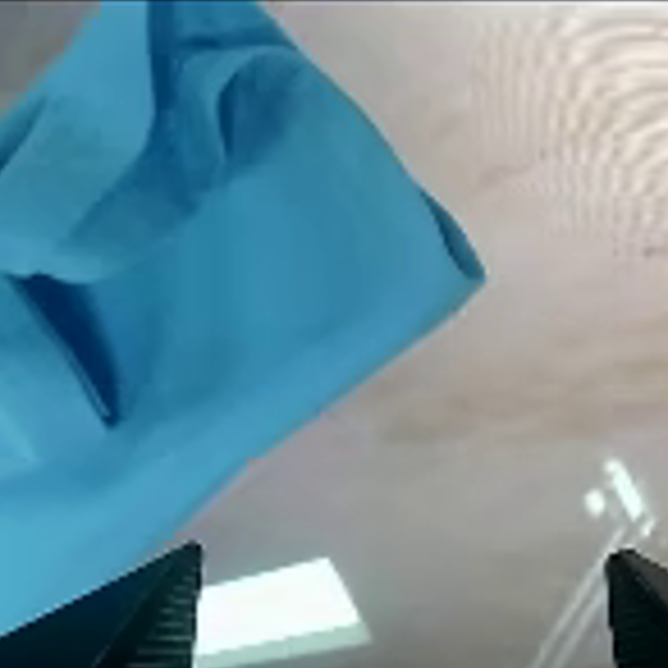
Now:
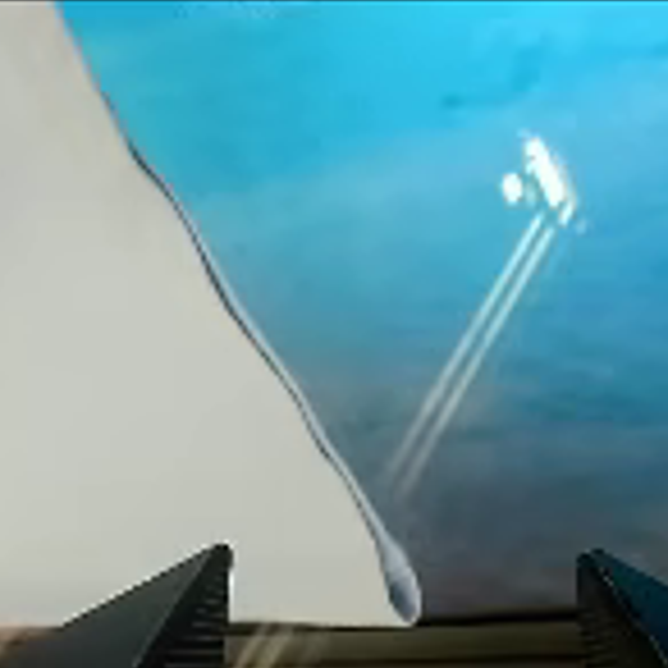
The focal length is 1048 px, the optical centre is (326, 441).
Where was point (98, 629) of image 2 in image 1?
on the gripper
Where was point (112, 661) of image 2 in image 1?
on the gripper
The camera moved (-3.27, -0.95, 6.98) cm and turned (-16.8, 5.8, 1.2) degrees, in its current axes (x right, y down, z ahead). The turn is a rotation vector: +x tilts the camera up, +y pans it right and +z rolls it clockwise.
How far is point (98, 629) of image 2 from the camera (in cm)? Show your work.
Same point in image 1: it moves with the camera, so can't triangulate
Estimated depth ≈ 13.9 cm
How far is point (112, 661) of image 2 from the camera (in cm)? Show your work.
Same point in image 1: it moves with the camera, so can't triangulate
Estimated depth ≈ 13.1 cm
